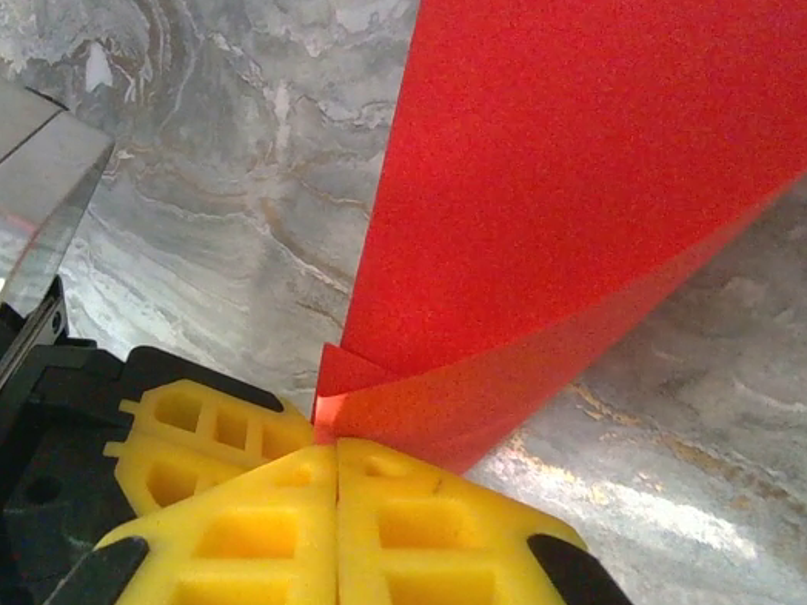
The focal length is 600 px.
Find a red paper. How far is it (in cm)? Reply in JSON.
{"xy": [612, 97], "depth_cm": 9.7}
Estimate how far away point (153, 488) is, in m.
0.115
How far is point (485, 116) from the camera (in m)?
0.111
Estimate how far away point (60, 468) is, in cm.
11.2
